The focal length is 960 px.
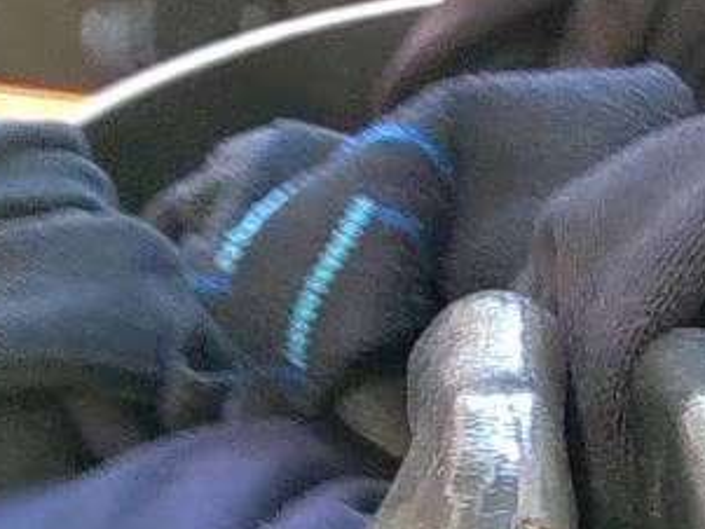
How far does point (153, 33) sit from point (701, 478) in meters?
0.686

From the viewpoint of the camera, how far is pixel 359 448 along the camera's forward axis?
111 mm

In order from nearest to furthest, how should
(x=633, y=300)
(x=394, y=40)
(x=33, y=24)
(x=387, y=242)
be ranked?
(x=633, y=300) → (x=387, y=242) → (x=394, y=40) → (x=33, y=24)

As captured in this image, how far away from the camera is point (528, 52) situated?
222mm

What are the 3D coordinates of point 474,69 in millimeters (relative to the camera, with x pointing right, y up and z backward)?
(29, 47, -225)

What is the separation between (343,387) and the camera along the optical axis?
0.367 feet

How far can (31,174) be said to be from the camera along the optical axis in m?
0.177

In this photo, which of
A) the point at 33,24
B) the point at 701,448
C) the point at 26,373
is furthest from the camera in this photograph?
the point at 33,24

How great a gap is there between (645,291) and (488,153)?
0.147ft

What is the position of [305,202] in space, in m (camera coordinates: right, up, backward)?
(-0.006, 0.008, -0.124)

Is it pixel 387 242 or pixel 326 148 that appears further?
pixel 326 148

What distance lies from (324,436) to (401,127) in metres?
0.043

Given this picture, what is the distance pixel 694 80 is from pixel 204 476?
153 millimetres

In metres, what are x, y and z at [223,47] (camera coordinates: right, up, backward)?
(-0.039, 0.067, -0.301)

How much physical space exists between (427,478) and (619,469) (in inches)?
0.82

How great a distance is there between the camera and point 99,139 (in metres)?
0.273

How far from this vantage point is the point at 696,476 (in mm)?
63

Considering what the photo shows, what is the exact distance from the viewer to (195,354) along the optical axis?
171mm

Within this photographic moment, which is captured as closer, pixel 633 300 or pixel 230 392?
pixel 633 300

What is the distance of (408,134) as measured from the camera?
4.98 inches

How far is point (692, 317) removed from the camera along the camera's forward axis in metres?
0.090

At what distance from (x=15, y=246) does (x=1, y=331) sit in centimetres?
1.6

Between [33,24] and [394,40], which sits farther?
[33,24]
